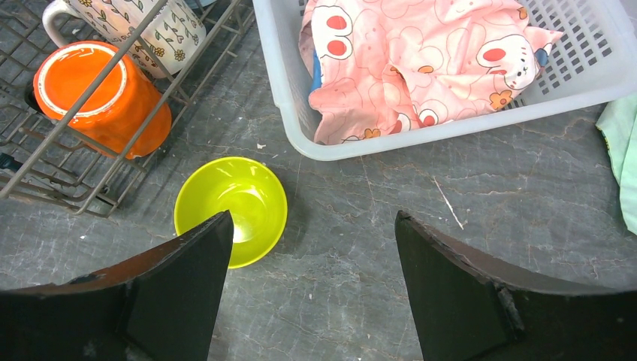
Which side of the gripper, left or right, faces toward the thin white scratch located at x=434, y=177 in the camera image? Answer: Right.
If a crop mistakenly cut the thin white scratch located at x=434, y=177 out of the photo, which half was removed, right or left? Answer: Right.
